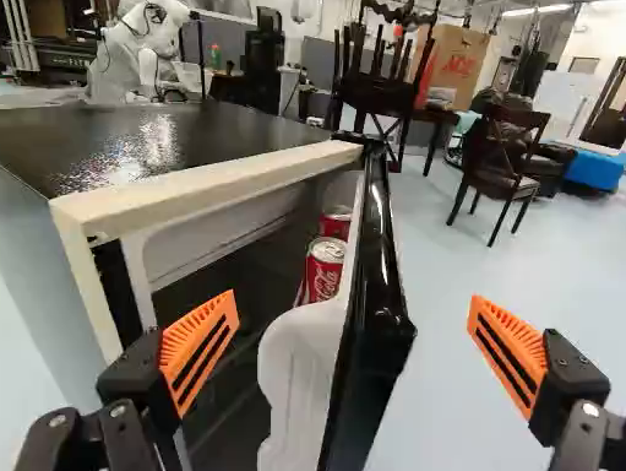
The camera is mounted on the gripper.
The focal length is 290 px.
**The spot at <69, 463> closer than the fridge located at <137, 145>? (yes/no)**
yes

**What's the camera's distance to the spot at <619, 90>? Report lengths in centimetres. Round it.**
The spot at <619, 90> sits about 509 cm away.

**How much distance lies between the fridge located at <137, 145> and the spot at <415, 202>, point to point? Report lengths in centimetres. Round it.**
Approximately 244 cm.

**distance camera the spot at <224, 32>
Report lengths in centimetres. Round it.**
Looks like 304 cm.

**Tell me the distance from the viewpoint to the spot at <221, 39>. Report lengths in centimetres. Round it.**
305 cm.

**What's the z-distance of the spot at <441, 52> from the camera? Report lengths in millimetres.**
Somewhere near 2272 mm.

